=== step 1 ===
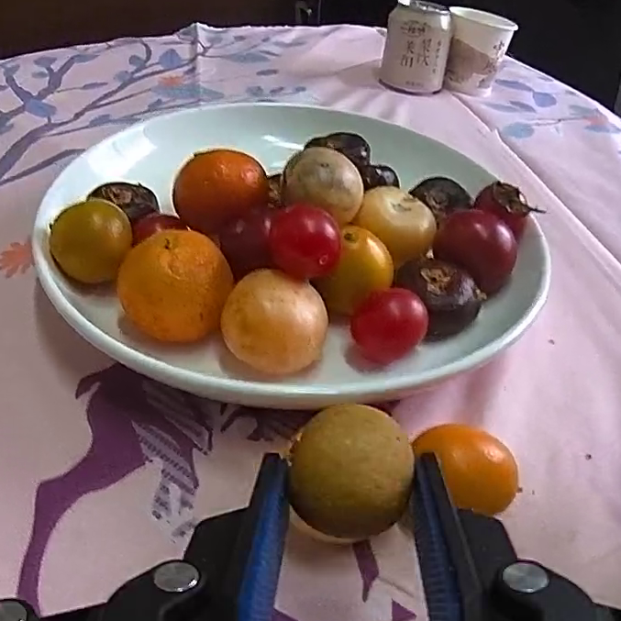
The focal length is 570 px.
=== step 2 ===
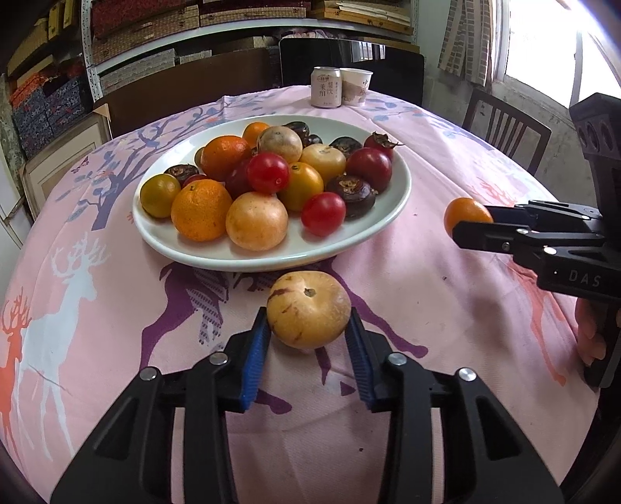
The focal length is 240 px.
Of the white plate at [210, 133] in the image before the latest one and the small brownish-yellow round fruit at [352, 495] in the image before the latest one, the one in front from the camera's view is the small brownish-yellow round fruit.
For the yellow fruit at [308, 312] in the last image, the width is 4 centimeters.
